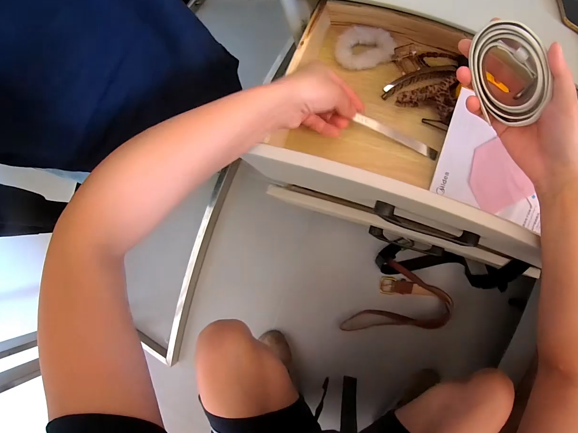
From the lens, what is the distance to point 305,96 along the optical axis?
25.2 cm

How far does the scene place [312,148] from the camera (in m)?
0.363

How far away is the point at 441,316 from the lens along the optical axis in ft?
1.909

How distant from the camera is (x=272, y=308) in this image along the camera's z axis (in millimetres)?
693

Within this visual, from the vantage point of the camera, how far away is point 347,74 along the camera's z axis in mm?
352

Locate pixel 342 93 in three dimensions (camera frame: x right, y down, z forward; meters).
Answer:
(0.053, -0.132, 0.286)

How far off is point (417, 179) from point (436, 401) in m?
0.341

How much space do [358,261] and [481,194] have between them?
0.386 metres

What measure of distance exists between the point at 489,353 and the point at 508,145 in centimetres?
60.7

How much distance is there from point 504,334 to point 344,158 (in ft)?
2.079

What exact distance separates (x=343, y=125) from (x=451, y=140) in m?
0.131

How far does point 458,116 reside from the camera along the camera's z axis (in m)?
0.285

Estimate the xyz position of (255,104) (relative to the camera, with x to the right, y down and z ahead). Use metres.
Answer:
(-0.030, -0.092, 0.225)

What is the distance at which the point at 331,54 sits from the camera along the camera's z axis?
1.154ft

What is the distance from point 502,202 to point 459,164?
0.074m

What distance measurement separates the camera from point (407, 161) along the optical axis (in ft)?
1.097

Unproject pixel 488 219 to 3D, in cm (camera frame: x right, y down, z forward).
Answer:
(17.8, 0.0, 21.6)

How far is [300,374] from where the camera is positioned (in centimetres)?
64.2
